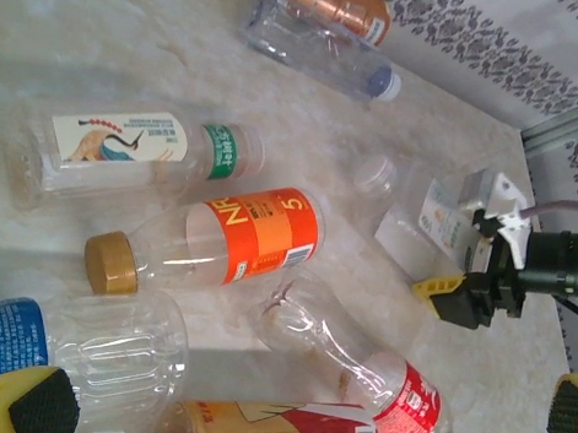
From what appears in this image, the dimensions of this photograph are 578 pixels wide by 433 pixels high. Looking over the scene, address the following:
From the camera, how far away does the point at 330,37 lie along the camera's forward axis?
0.466m

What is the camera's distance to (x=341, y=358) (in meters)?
0.348

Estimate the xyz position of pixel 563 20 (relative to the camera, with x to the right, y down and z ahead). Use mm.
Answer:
(329, -235, 561)

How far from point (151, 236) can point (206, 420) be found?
0.115 meters

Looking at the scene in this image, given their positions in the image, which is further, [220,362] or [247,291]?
[247,291]

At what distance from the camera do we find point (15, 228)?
28.8 centimetres

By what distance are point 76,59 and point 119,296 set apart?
17.6 centimetres

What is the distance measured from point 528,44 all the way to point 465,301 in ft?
1.219

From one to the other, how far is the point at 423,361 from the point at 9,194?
0.382 metres

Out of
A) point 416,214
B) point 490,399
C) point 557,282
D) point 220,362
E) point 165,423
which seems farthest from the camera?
point 490,399

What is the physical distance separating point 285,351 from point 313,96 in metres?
0.253

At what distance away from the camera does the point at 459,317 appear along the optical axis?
451 millimetres

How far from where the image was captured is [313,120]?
0.473 metres

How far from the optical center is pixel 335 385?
0.366 m

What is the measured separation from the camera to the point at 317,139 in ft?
1.535

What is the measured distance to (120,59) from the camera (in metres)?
0.363

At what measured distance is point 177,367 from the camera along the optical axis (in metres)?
0.266

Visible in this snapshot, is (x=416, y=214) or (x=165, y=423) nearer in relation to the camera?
(x=165, y=423)

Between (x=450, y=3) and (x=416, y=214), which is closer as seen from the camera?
(x=416, y=214)

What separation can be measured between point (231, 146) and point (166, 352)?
147 mm

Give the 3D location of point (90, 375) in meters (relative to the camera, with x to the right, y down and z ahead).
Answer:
(-0.099, 0.080, 0.243)

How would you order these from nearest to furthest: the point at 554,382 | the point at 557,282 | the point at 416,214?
the point at 557,282, the point at 416,214, the point at 554,382

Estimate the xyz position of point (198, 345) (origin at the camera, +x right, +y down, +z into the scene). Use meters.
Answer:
(-0.062, 0.089, 0.335)
